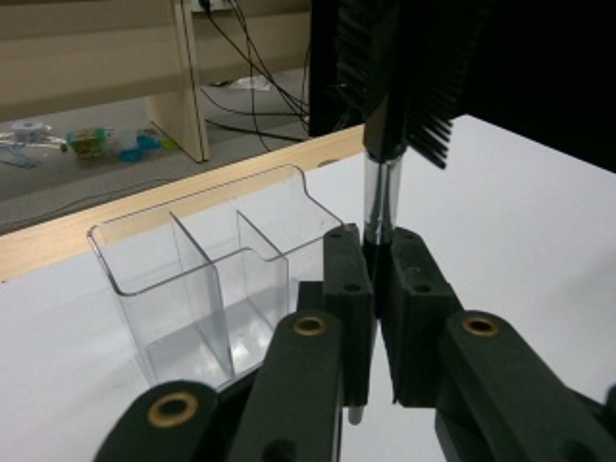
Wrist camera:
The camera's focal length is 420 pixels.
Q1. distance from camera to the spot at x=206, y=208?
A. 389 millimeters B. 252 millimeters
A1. B. 252 millimeters

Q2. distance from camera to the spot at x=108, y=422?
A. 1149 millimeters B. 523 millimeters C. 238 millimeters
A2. C. 238 millimeters

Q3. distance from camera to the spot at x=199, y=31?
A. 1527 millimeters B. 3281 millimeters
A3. A. 1527 millimeters

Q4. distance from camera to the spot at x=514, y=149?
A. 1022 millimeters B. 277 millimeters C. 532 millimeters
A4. C. 532 millimeters

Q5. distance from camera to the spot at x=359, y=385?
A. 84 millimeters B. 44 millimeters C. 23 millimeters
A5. A. 84 millimeters

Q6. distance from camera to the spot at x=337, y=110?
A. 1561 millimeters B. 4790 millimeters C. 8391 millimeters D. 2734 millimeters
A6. A. 1561 millimeters

